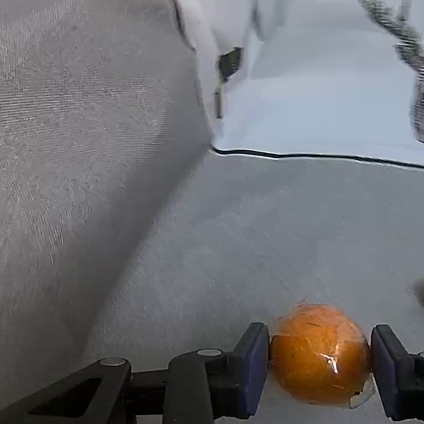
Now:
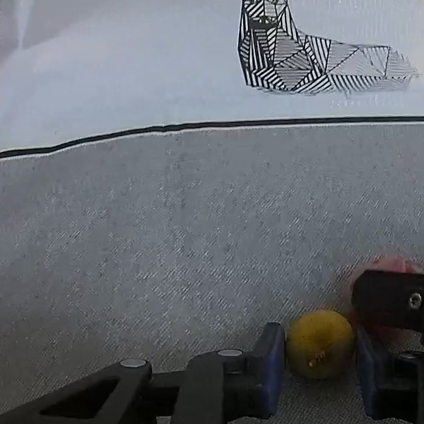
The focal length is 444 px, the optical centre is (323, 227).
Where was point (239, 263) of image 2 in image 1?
[405, 251]
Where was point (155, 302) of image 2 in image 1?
[350, 262]
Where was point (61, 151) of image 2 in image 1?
[287, 159]
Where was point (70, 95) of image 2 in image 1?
[292, 122]
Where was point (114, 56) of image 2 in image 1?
[323, 101]
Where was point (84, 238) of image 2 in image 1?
[305, 217]
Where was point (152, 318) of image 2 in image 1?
[347, 271]
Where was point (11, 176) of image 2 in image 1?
[248, 167]
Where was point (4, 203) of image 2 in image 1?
[244, 183]
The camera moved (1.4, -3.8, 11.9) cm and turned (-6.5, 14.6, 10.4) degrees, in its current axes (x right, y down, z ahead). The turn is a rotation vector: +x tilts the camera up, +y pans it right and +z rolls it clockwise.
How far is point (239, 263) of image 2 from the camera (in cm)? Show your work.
Same point in image 1: (405, 251)
Lens distortion: small
Corrected for the turn = (405, 251) rotated by (6.5, -14.6, -10.4) degrees = (290, 196)
Shift in y = 196 - 263 = -67 px
Pixels from centre = 196 - 227 = -31 px
Depth = (focal length · move down - pixels from centre · move ahead) / shift = (444 · (-3.8) - (-31) · 11.9) / (-67) = (-1687.2 - (-368.9)) / (-67) = -1318.3 / (-67) = 19.7 cm
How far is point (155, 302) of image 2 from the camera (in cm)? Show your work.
Same point in image 1: (350, 262)
Lens distortion: too large to triangulate
Estimated depth ≈ 17.5 cm
